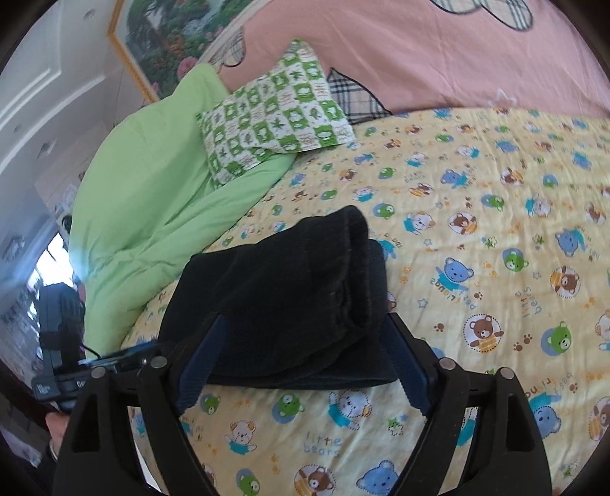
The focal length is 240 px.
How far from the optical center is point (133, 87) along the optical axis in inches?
41.64

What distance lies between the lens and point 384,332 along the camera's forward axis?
4.03 inches

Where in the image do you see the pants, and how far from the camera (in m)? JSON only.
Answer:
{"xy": [289, 301], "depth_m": 0.146}

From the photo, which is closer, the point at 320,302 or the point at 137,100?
the point at 320,302

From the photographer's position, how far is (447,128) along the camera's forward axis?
28.0cm

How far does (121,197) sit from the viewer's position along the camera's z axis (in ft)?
1.53

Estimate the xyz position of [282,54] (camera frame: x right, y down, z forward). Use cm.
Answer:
(-4.2, -42.2, 37.0)

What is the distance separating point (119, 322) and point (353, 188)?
48.3 centimetres

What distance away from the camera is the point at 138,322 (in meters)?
0.37

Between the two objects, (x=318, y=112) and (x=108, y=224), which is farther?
(x=108, y=224)

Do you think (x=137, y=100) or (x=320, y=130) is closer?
(x=320, y=130)

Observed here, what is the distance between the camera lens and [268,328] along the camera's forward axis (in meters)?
0.15

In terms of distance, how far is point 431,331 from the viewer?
148 millimetres

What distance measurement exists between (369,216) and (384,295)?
131 mm

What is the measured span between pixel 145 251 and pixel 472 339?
1.766ft

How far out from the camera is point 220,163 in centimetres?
47.4

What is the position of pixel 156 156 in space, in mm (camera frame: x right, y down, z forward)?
(-386, -250, 493)

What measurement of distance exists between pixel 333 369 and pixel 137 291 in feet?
1.37
